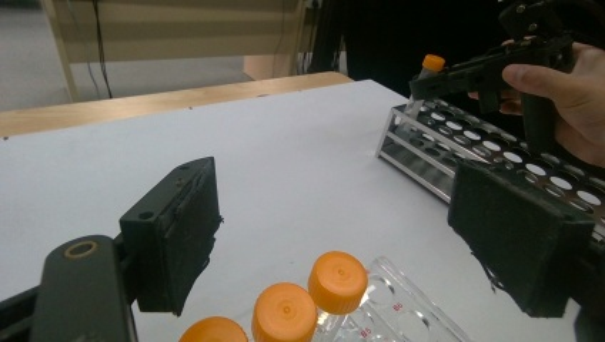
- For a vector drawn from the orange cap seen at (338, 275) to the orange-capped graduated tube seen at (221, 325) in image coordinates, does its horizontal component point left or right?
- Left.
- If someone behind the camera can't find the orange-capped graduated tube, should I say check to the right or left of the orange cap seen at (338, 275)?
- Left.
